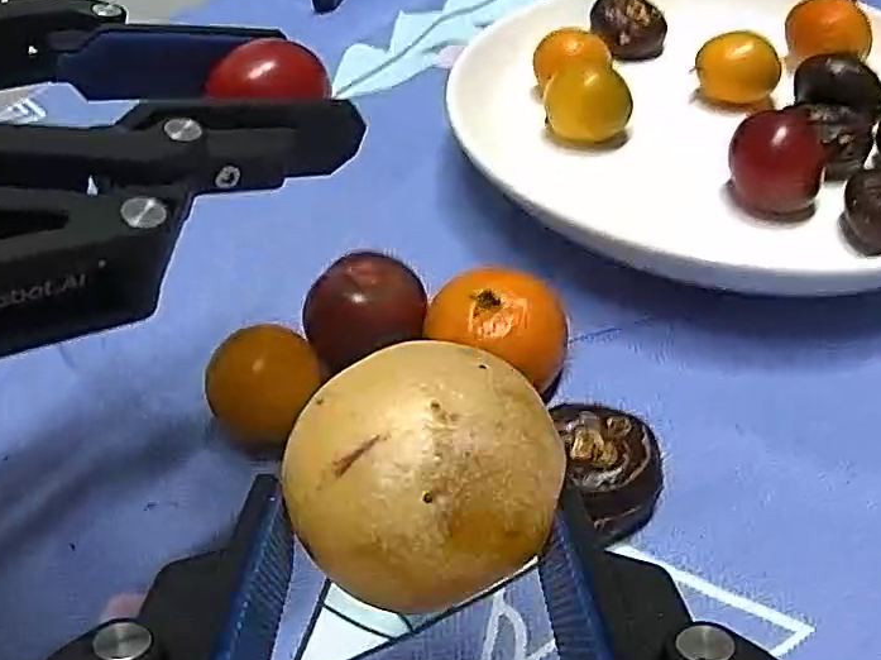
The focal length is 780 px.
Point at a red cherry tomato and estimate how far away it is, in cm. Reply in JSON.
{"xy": [268, 68], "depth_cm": 16.1}
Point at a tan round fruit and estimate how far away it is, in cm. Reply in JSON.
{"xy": [422, 474], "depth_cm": 9.9}
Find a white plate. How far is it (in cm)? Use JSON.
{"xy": [654, 206], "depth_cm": 28.8}
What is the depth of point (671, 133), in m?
0.324
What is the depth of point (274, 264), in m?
0.311
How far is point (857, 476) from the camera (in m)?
0.193
